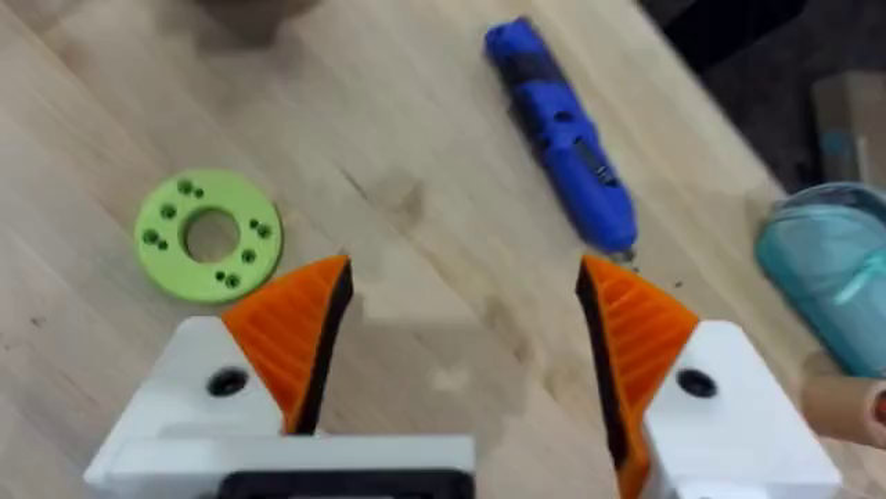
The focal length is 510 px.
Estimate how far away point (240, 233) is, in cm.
34.7
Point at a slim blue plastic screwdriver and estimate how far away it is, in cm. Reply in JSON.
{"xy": [562, 135], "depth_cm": 37.8}
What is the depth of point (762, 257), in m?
0.460
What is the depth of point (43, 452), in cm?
30.6
